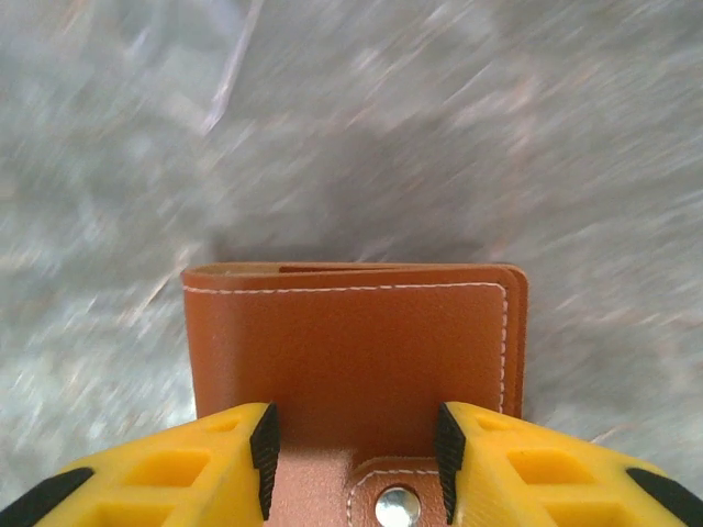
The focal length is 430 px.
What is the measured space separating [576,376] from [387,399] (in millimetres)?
48

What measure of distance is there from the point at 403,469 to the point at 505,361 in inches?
1.25

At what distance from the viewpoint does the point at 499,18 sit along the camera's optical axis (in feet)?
0.292

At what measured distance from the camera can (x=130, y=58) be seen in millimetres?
99

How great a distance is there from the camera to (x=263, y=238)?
0.344 feet

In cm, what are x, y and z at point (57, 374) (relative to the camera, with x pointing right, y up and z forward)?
(-8.4, -3.3, 12.0)

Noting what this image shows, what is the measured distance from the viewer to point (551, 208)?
9.6 centimetres

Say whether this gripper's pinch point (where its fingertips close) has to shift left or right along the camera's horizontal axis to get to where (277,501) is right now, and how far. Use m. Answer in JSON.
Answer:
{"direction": "left", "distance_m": 0.018}

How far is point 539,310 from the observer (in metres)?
0.101

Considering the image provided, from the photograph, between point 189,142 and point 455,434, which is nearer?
point 455,434

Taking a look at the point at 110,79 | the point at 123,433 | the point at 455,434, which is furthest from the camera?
the point at 123,433

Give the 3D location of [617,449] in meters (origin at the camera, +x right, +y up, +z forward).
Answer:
(0.065, -0.047, 0.106)

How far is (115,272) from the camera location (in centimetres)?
11.1

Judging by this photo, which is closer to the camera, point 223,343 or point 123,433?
point 223,343

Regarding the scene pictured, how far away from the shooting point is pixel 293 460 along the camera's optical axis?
9.4 cm

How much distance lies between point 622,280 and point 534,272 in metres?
0.020

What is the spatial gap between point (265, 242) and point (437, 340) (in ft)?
0.155

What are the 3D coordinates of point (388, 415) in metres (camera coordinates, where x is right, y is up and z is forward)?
(0.007, -0.033, 0.091)

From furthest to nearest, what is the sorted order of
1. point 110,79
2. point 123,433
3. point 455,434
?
point 123,433 → point 110,79 → point 455,434

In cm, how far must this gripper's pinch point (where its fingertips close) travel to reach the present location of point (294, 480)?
2.0

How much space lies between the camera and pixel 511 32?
8.9cm

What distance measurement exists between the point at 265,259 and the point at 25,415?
0.089 metres

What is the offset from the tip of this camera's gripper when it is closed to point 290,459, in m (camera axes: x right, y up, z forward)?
(-0.015, -0.009, 0.001)

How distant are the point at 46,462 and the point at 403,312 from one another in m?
0.120

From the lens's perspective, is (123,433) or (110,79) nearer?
(110,79)

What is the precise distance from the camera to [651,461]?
0.106 m

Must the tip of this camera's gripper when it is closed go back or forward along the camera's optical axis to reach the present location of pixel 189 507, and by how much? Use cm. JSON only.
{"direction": "back", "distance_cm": 3.8}
